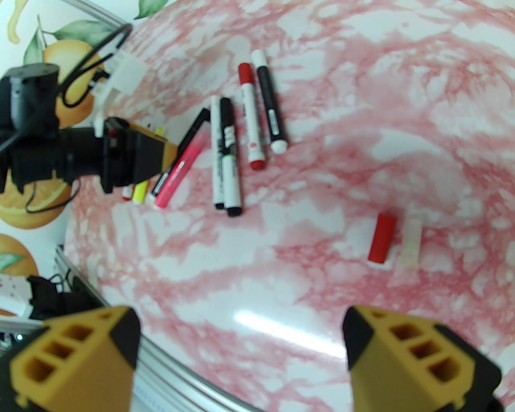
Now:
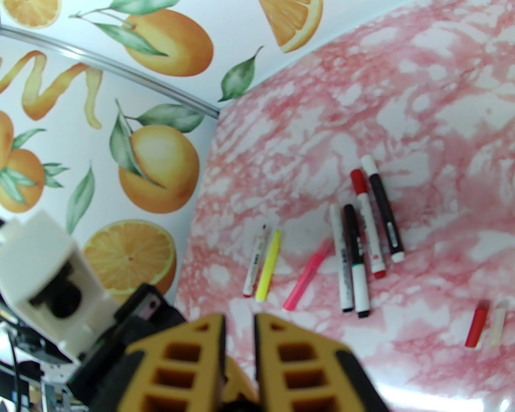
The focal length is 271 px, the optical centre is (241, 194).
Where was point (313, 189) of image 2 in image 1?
[200, 85]
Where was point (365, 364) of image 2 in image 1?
[242, 275]
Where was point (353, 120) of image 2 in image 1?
[252, 24]
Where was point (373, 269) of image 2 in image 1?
[249, 159]
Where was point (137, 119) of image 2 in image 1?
[53, 34]
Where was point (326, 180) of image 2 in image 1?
[214, 77]
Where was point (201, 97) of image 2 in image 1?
[118, 15]
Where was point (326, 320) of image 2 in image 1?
[200, 220]
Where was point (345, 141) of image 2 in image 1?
[240, 41]
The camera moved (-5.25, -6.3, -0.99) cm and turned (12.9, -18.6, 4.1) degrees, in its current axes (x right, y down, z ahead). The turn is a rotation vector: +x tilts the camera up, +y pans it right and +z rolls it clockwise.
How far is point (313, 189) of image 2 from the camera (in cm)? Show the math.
Same point in image 1: (200, 85)
Lens distortion: too large to triangulate
Depth ≈ 40.4 cm
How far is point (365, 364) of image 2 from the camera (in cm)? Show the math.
Same point in image 1: (242, 275)
Lens distortion: too large to triangulate
Depth ≈ 23.1 cm
